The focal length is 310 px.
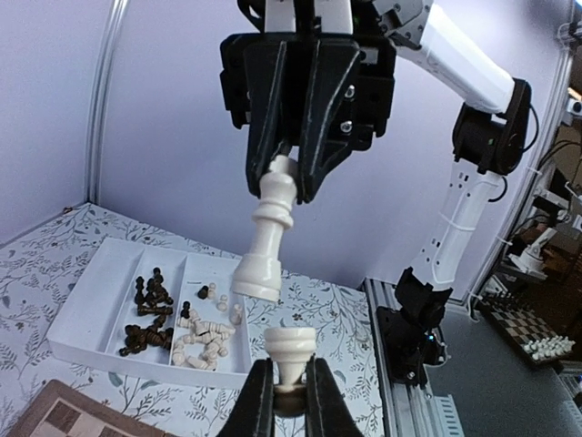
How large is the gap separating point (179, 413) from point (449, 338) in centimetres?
52.8

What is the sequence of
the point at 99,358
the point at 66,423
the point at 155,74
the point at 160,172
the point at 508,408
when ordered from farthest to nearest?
1. the point at 160,172
2. the point at 155,74
3. the point at 508,408
4. the point at 99,358
5. the point at 66,423

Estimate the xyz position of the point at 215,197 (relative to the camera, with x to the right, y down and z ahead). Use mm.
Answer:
(-163, -37, 675)

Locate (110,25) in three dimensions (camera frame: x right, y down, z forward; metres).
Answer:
(-0.416, -0.441, 0.551)

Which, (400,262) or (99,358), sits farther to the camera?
(400,262)

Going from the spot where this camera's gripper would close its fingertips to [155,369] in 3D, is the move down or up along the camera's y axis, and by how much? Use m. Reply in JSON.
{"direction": "down", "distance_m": 0.130}

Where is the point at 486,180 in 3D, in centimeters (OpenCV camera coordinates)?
(26.3, -4.4, 35.3)

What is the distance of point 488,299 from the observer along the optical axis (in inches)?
28.29

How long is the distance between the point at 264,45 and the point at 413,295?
16.75 inches

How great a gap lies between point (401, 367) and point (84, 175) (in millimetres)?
817

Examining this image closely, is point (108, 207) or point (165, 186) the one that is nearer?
point (165, 186)

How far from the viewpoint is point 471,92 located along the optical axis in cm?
29.6

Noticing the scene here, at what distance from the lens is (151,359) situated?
348 mm

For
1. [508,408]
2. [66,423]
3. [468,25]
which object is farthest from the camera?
[468,25]

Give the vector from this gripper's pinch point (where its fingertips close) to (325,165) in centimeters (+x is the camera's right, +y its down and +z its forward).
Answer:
(1.8, -7.6, 5.7)

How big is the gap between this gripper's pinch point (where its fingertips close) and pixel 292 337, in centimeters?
2.2

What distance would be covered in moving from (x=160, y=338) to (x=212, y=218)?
0.36 meters

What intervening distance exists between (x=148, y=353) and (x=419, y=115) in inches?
25.14

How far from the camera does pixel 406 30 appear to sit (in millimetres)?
217

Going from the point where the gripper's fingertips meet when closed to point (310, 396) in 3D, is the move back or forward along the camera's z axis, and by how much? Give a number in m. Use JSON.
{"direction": "back", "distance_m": 0.023}

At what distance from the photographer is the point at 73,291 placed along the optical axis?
35.6cm

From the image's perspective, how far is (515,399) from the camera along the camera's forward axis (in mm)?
397

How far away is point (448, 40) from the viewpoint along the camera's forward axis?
247mm

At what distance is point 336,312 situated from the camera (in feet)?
1.83

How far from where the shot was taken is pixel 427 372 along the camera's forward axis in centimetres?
44.6

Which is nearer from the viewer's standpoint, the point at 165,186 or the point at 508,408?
the point at 508,408
